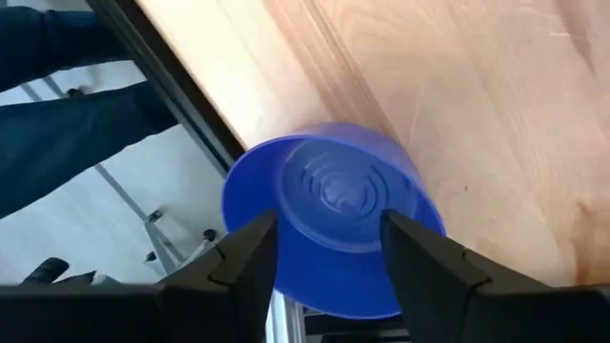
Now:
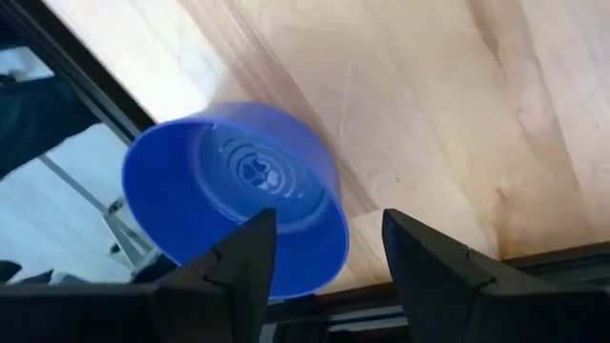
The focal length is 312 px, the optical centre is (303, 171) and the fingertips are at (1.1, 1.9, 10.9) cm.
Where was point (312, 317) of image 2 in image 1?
[360, 331]
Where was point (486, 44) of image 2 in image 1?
[576, 47]
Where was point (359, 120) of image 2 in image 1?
[431, 126]
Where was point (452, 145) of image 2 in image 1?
[530, 153]
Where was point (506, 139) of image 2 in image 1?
[594, 148]
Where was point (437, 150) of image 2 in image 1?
[512, 158]
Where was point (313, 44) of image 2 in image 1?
[392, 50]
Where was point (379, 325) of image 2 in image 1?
out of view
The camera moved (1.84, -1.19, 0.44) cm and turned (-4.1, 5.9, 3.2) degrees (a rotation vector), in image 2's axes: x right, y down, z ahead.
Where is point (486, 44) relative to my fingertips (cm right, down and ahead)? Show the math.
Same point in image 1: (576, 47)
Lens distortion: small
Corrected for the turn = (576, 47) rotated by (4.1, -5.9, -3.2) degrees = (524, 18)
Shift in x = 524 − 486 = 38 px
Pixels from centre = 524 − 303 = 221 px
Depth = (focal length × move right − pixels from centre × move ahead) / shift = (312 × 1.84 − 221 × 0.44) / 38 = (574.08 − 97.24) / 38 = 476.84 / 38 = 12.5 cm
Right of the camera = (x − centre x) × depth / focal length = (486 − 303) × 12.5 / 312 = 7.3 cm
Down from the camera = (y − centre y) × depth / focal length = (44 − 171) × 12.5 / 312 = -5.1 cm
Offset = (right, down, depth) − fingertips = (7.3, -5.1, 12.5) − (1.1, 1.9, 10.9) = (6.2, -7.0, 1.6) cm
Between the fingers? no
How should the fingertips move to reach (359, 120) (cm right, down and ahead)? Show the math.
Same point in image 1: (431, 126)
Lens distortion: small
Corrected for the turn = (431, 126) rotated by (4.1, -5.9, -3.2) degrees = (393, 99)
Shift in x = 393 − 359 = 34 px
Pixels from centre = 393 − 303 = 90 px
Depth = (focal length × move right − pixels from centre × move ahead) / shift = (312 × 1.84 − 90 × 0.44) / 34 = (574.08 − 39.6) / 34 = 534.48 / 34 = 15.7 cm
Right of the camera = (x − centre x) × depth / focal length = (359 − 303) × 15.7 / 312 = 2.8 cm
Down from the camera = (y − centre y) × depth / focal length = (120 − 171) × 15.7 / 312 = -2.6 cm
Offset = (right, down, depth) − fingertips = (2.8, -2.6, 15.7) − (1.1, 1.9, 10.9) = (1.7, -4.5, 4.8) cm
Between the fingers? no
